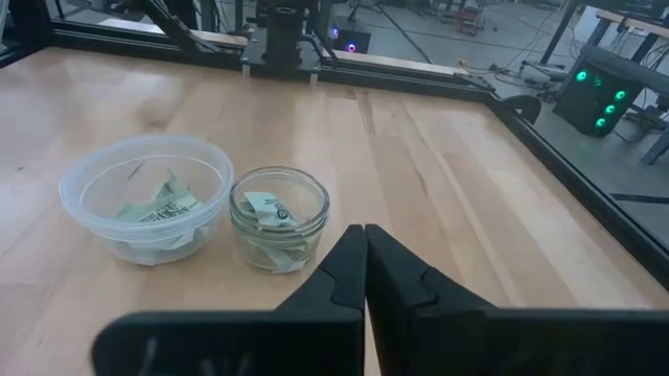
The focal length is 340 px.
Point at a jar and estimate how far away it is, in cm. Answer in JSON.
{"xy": [277, 247], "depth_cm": 23.2}
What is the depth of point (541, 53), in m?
3.866
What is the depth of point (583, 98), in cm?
293.6
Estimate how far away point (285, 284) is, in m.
0.241
